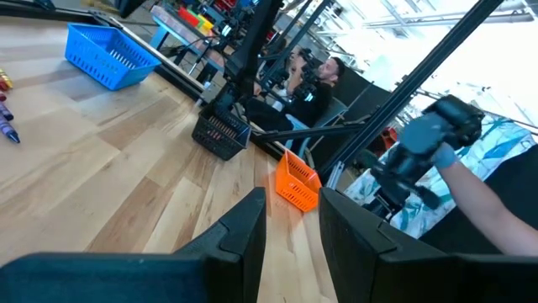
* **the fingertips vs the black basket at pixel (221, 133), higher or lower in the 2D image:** Lower
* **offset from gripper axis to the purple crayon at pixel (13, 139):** Left 26.9 cm, down 2.3 cm
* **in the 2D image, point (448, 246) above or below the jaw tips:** Below
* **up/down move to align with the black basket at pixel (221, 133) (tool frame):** Down 8.8 cm
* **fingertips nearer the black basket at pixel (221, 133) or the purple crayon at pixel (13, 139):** The purple crayon
